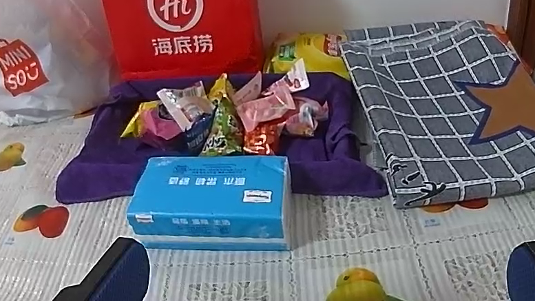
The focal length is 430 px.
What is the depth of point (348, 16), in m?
0.721
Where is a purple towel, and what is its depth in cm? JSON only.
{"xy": [87, 162], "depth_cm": 45.4}
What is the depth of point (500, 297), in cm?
34.4
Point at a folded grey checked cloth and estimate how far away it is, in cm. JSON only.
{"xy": [458, 107], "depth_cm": 55.8}
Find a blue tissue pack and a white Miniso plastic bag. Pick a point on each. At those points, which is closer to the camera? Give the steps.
Blue tissue pack: at (211, 204), depth ≈ 37.6 cm
White Miniso plastic bag: at (11, 38), depth ≈ 48.8 cm
Comparison: 37.6 < 48.8
Closer: blue tissue pack
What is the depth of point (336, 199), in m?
0.460
